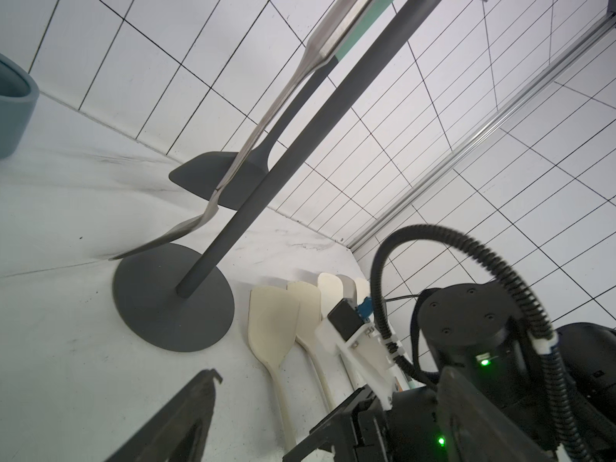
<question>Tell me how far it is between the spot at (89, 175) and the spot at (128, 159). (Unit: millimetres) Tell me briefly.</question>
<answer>Approximately 74 millimetres.</answer>
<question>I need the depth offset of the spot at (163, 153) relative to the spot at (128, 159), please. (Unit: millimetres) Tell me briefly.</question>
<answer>Depth difference is 108 millimetres.</answer>
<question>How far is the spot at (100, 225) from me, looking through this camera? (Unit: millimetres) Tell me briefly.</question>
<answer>Roughly 292 millimetres.</answer>
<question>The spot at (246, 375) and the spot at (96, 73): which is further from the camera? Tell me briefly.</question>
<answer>The spot at (96, 73) is more distant.</answer>
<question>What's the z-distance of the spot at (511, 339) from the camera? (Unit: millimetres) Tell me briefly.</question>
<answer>It's roughly 145 millimetres from the lens.</answer>
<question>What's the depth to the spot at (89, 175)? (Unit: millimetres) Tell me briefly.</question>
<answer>Roughly 321 millimetres.</answer>
